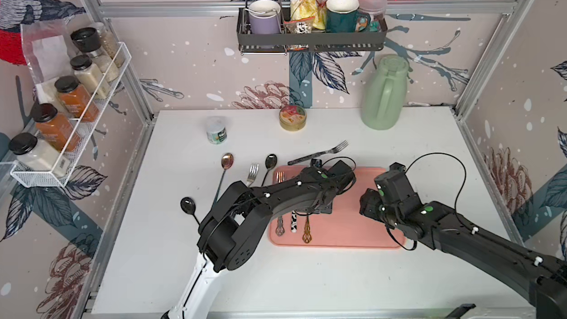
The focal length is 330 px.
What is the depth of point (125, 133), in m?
1.169
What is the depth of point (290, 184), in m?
0.658
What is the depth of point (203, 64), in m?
1.129
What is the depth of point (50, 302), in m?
0.774
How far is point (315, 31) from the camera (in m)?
0.888
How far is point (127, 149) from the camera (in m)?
1.159
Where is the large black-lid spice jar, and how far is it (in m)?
(87, 39), 0.796 m
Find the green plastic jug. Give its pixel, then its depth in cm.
(382, 103), 103.1 cm
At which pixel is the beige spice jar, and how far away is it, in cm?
(86, 74), 77.0 cm
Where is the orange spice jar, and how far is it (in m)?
(60, 132), 0.675 m
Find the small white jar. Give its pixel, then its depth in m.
(215, 127), 1.111 m
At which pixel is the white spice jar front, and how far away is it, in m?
(31, 152), 0.609 m
